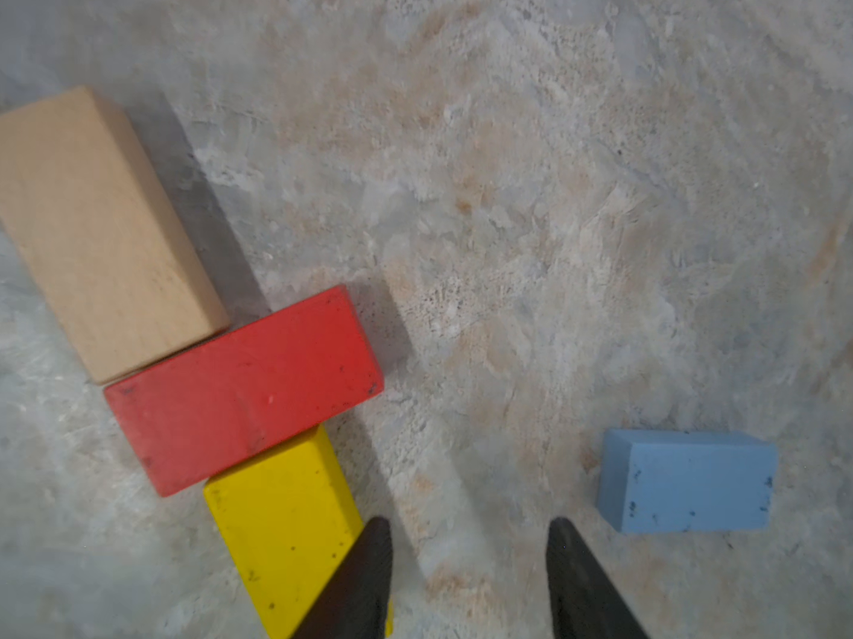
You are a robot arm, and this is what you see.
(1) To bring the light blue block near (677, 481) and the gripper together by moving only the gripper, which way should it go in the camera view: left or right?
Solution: right
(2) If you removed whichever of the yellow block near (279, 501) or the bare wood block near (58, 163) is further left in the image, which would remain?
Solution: the yellow block
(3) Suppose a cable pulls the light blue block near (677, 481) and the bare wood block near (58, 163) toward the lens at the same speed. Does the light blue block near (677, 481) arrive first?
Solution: no
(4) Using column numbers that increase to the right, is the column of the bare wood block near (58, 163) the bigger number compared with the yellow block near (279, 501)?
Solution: no
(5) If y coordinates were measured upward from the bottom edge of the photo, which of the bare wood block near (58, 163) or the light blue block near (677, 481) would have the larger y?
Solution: the bare wood block
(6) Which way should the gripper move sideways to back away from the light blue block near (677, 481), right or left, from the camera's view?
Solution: left
